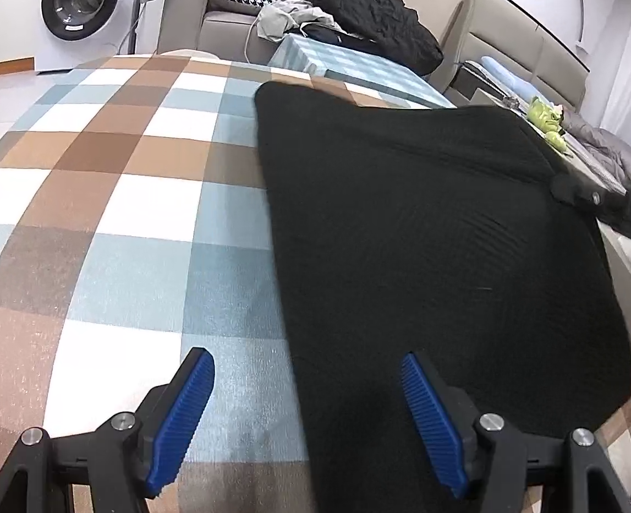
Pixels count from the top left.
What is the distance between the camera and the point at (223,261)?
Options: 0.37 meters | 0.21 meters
0.21 meters
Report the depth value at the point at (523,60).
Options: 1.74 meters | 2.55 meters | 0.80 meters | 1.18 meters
2.55 meters
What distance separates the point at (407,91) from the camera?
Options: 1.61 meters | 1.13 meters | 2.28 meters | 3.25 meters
1.13 meters
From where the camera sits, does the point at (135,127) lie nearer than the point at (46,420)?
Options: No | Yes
No
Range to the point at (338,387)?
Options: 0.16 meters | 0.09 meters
0.16 meters
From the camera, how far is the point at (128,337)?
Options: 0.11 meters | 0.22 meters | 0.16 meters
0.16 meters
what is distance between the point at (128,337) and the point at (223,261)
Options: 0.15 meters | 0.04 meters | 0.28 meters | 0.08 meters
0.08 meters
